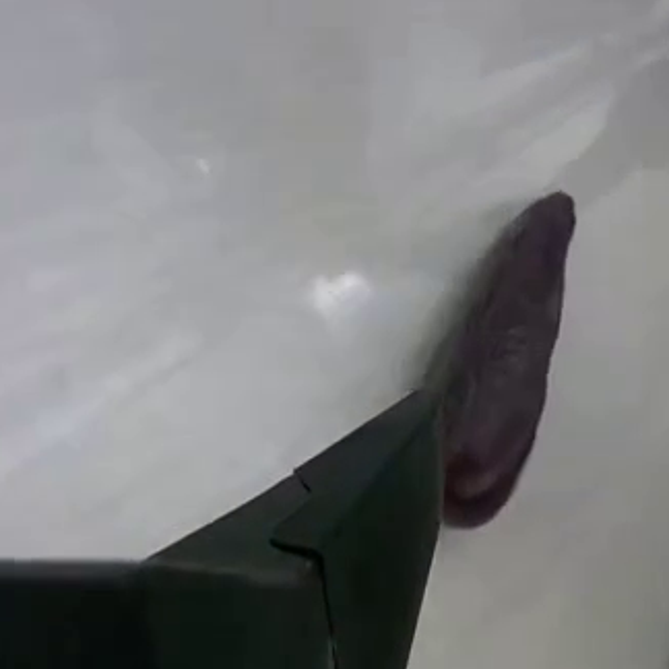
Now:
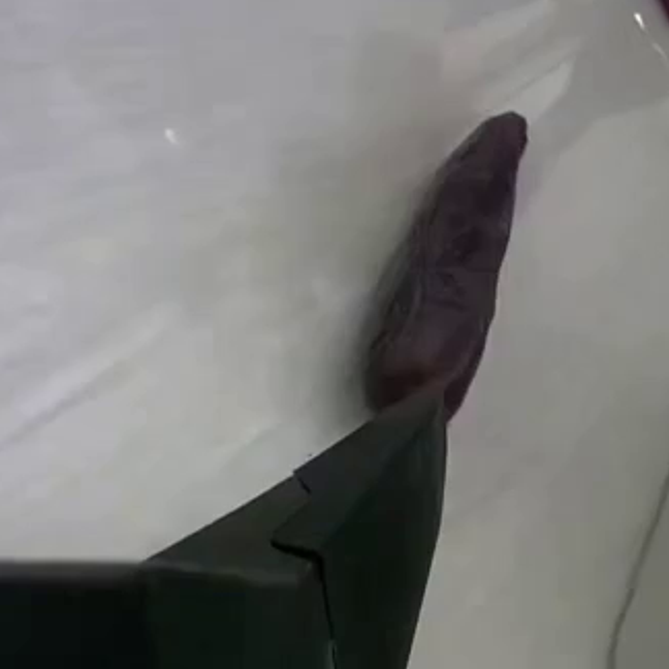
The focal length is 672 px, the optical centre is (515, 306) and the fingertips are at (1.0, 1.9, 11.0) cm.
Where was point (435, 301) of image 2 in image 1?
[488, 393]
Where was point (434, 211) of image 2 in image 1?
[487, 299]
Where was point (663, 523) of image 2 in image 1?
out of view
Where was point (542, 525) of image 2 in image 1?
[581, 618]
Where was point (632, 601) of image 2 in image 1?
out of view
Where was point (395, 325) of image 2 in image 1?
[450, 420]
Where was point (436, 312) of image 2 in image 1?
[490, 404]
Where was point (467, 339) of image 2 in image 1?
[519, 431]
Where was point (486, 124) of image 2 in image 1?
[535, 207]
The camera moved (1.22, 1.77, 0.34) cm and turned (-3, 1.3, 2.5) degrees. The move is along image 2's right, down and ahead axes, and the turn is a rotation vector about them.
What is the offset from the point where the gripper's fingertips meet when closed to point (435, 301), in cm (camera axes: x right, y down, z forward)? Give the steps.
Same point in image 1: (488, 393)
Lens distortion: small
With the camera's turn undone = (488, 393) rotated by (3, -1.3, -2.5) degrees = (476, 359)
Disparity in y = 359 - 301 = 58 px
Pixels from centre = 359 - 306 = 53 px
Depth = (focal length × move down - pixels from centre × move ahead) / disparity = (672 × 1.77 - 53 × 0.34) / 58 = (1189.44 - 18.02) / 58 = 1171.42 / 58 = 20.2 cm
Right of the camera = (x - centre x) × depth / focal length = (435 - 515) × 20.2 / 672 = -2.4 cm
Down from the camera = (y - centre y) × depth / focal length = (301 - 306) × 20.2 / 672 = -0.2 cm
Offset = (right, down, depth) - fingertips = (-2.4, -0.2, 20.2) - (1.0, 1.9, 11.0) = (-3.4, -2.1, 9.2) cm
If I closed now, would that point be between the fingertips? no
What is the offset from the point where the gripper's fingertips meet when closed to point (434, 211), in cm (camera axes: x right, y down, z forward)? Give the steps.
Same point in image 1: (487, 299)
Lens distortion: small
With the camera's turn undone = (487, 299) rotated by (3, -1.3, -2.5) degrees = (471, 265)
Disparity in y = 265 - 211 = 54 px
Pixels from centre = 265 - 306 = -41 px
Depth = (focal length × move down - pixels from centre × move ahead) / disparity = (672 × 1.77 - (-41) × 0.34) / 54 = (1189.44 - (-13.94)) / 54 = 1203.38 / 54 = 22.3 cm
Right of the camera = (x - centre x) × depth / focal length = (434 - 515) × 22.3 / 672 = -2.7 cm
Down from the camera = (y - centre y) × depth / focal length = (211 - 306) × 22.3 / 672 = -3.2 cm
Offset = (right, down, depth) - fingertips = (-2.7, -3.2, 22.3) - (1.0, 1.9, 11.0) = (-3.7, -5.1, 11.3) cm
If I closed now, would that point be between the fingertips? no
